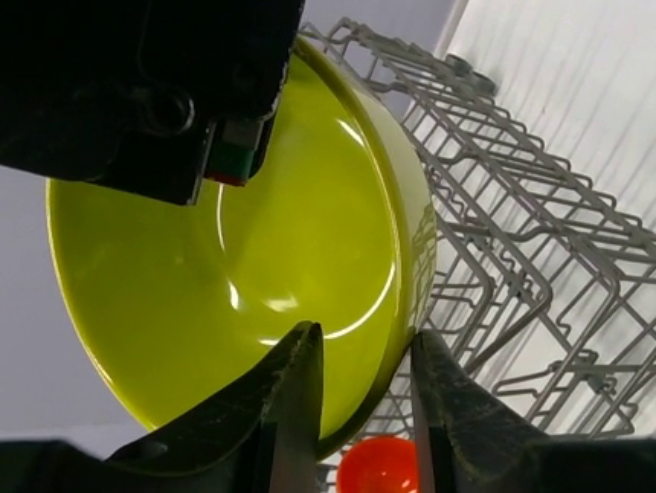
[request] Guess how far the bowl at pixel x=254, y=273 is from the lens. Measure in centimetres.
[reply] 19.4 centimetres
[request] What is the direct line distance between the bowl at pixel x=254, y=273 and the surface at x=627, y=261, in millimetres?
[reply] 348 millimetres
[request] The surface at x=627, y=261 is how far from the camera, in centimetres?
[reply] 43.4 centimetres
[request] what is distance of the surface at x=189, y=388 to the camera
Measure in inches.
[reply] 7.0 inches
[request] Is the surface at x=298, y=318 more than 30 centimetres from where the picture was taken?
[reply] No
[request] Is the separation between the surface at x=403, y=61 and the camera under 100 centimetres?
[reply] Yes
